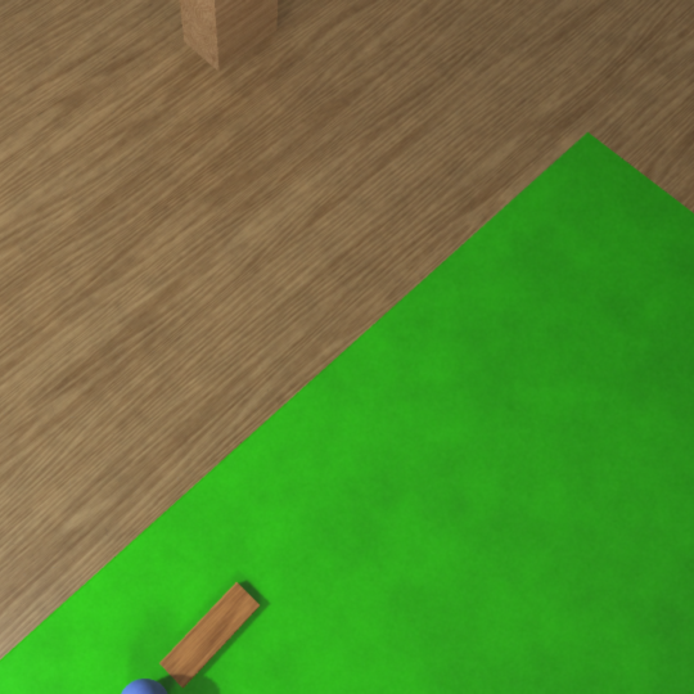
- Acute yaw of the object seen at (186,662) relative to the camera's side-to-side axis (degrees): 48 deg
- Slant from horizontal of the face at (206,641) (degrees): 0 deg
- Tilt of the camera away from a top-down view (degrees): 24 deg
